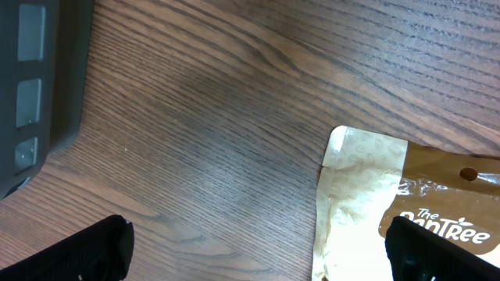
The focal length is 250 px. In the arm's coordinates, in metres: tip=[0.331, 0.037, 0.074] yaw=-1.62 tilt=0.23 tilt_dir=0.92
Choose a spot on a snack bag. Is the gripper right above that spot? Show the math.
Snack bag: pixel (389, 178)
Where the gripper would land: (273, 154)
Error right in the picture ≈ 0.073 m
Error up in the picture ≈ -0.008 m
Picture right, in the arm's axes = (cos(yaw), sin(yaw)) = (cos(-1.62), sin(-1.62)) = (-0.049, -0.999)
Picture up, in the arm's axes = (-sin(yaw), cos(yaw)) = (0.999, -0.049)
Move = error right × picture right + error up × picture up = 0.073 × (-0.049, -0.999) + (-0.008) × (0.999, -0.049) = (-0.012, -0.073) m
New position = tip + move = (0.331, 0.037) + (-0.012, -0.073) = (0.319, -0.036) m
Length of the move = √((-0.012)² + (-0.073)²) = 0.074 m
Lined up (within 0.02 m)? 0.074 ≥ 0.02, so no
